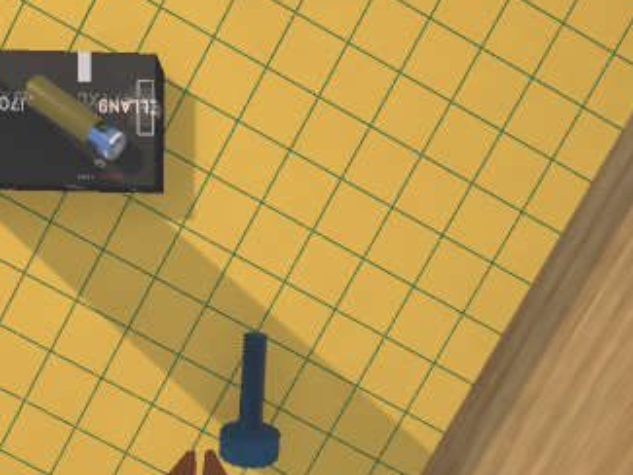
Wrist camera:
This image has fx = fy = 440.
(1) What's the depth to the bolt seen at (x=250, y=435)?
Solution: 0.317 m
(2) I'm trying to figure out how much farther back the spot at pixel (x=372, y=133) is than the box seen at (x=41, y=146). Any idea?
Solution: 0.080 m
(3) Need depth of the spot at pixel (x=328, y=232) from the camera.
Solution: 0.371 m
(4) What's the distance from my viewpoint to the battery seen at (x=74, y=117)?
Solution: 0.287 m
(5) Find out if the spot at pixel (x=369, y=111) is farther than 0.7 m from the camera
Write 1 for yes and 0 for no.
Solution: 0
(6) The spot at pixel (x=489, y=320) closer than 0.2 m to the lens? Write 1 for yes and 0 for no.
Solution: 0
